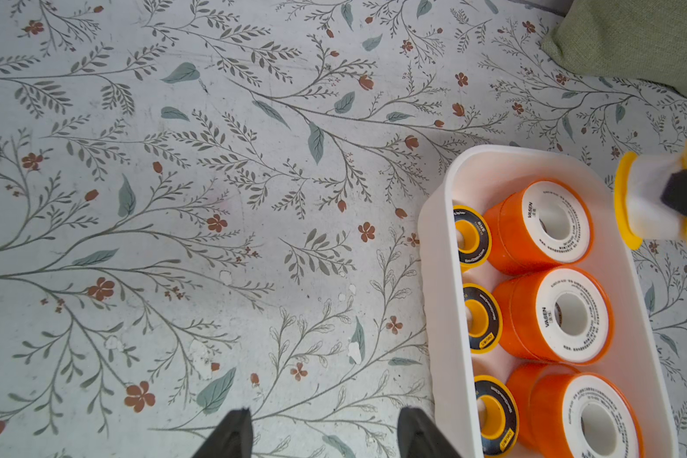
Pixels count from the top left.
To grab the storage box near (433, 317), do I steer left or right? Reply in plain English.
My answer: right.
If we only count the gripper's forward direction, how far is the orange rolls from the fingertips? Reply in plain English.
About 0.136 meters along the axis.
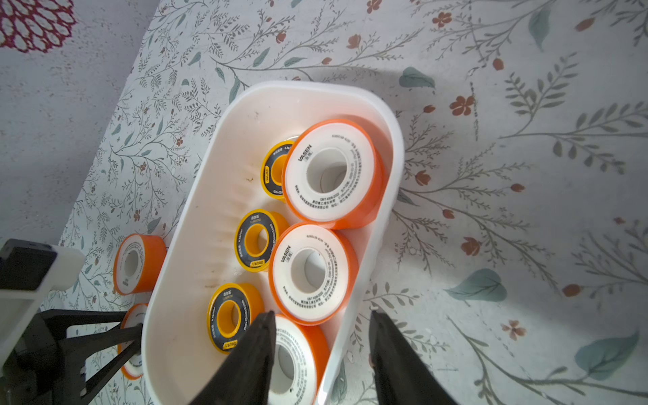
To grab the white plastic tub near (196, 217), do I steer left or right? Reply in plain English.
My answer: left.
If we only count the gripper's forward direction, how far is the white plastic tub near (196, 217) from the fingertips? Reply in plain English.
About 0.110 meters along the axis.
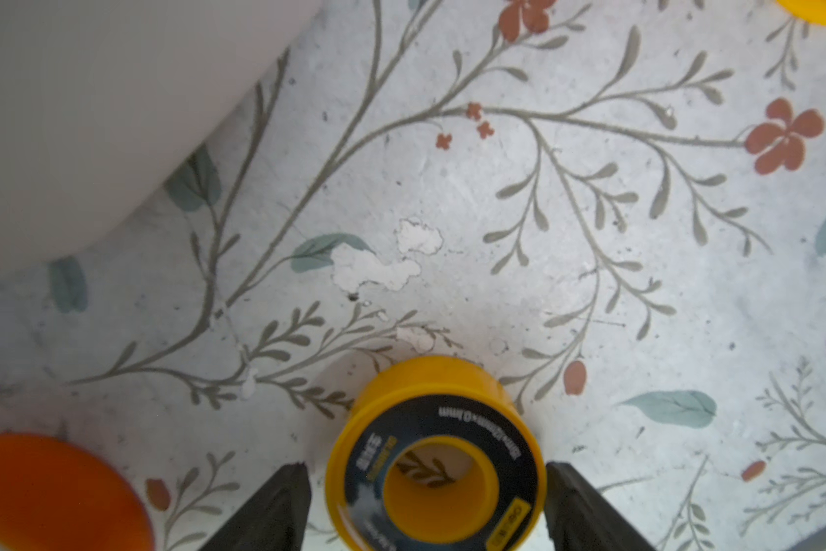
If we only count the gripper's forward direction, how far is the black-faced yellow roll near (437, 472) from the fingertips? Reply in plain English.
About 0.005 meters along the axis.
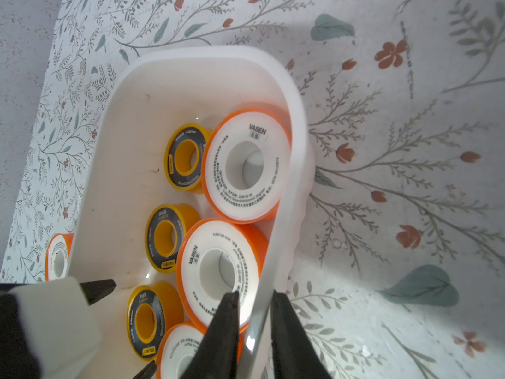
If we only count the gripper's forward direction, how far is the white storage box near (294, 130) from the fingertips? Reply in plain English.
About 0.025 meters along the axis.
